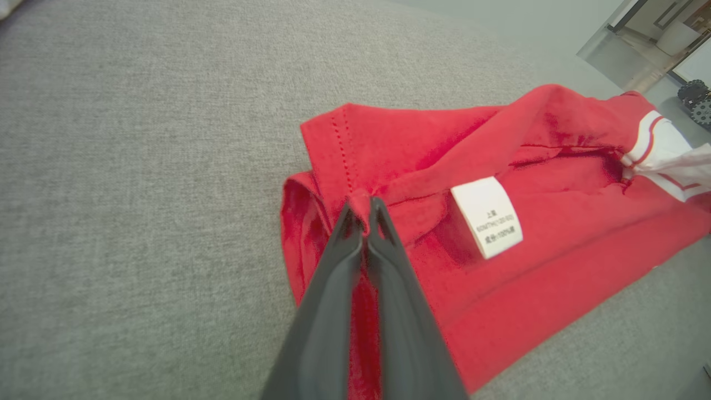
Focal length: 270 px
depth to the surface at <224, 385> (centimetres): 8.7
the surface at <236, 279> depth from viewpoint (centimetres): 10.3
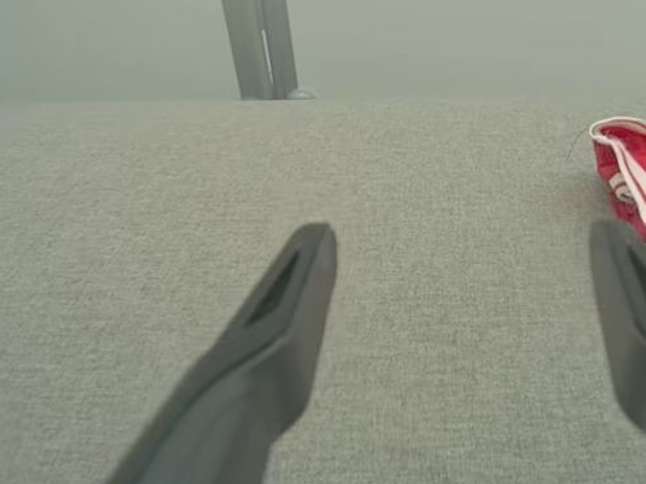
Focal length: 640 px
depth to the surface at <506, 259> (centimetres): 29.7
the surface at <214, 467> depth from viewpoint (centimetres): 7.4
